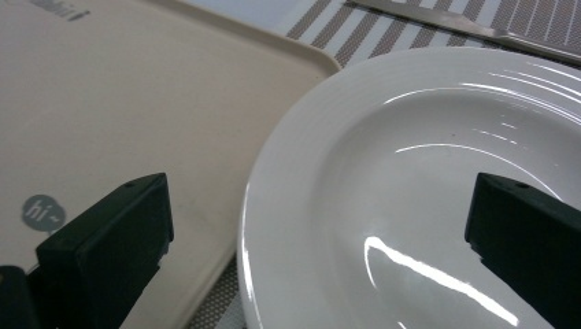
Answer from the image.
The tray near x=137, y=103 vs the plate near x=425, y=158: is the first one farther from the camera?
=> Yep.
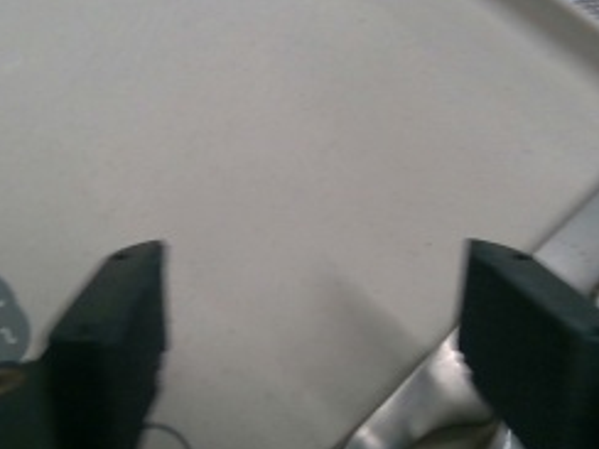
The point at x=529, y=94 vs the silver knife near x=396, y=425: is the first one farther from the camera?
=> Yep.
